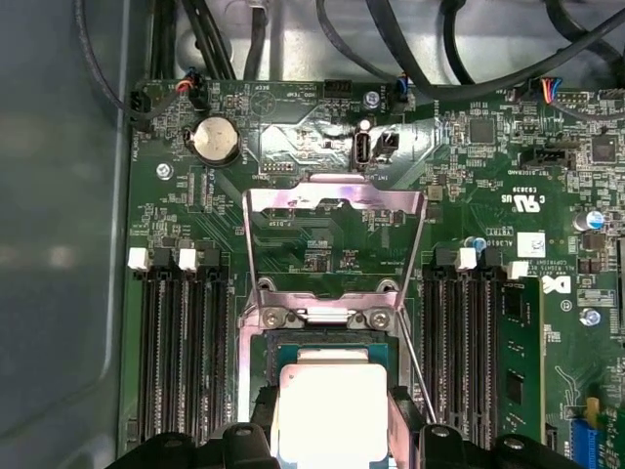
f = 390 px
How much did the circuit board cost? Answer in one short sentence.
The photo can't show what the circuit board cost.
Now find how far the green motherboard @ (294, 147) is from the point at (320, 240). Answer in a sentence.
The distance separating the point at (320, 240) and the green motherboard @ (294, 147) is roughly 4.5 centimetres.
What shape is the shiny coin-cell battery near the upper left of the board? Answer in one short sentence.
The battery is round.
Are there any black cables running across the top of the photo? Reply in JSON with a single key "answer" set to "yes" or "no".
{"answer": "yes"}
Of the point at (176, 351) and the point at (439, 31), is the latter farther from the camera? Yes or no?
yes
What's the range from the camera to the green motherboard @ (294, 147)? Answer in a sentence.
From the viewpoint of this photo, the green motherboard @ (294, 147) is 17.8 centimetres away.
